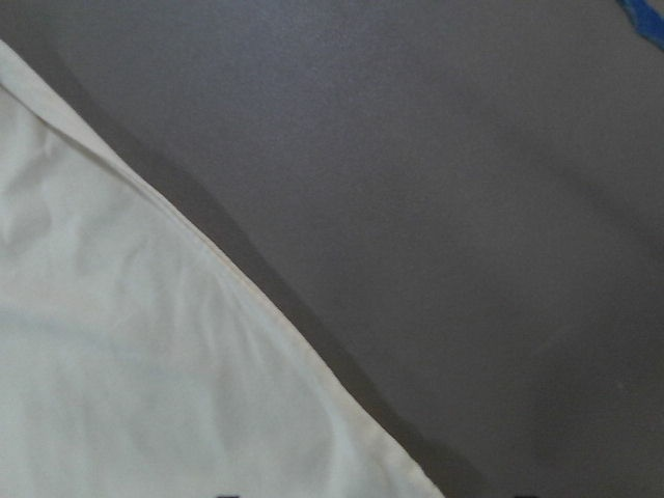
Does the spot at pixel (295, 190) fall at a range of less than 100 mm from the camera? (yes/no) no
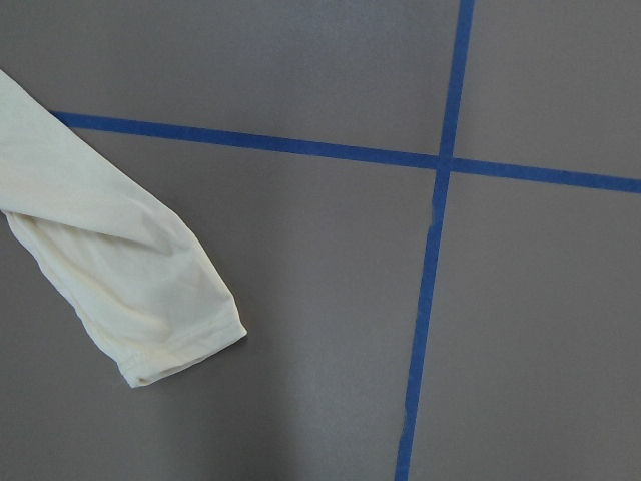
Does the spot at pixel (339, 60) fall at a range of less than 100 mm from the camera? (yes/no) no
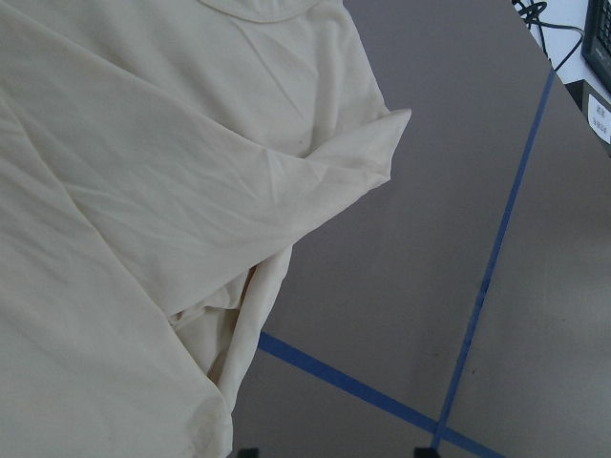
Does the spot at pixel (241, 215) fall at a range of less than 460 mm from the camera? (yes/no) yes
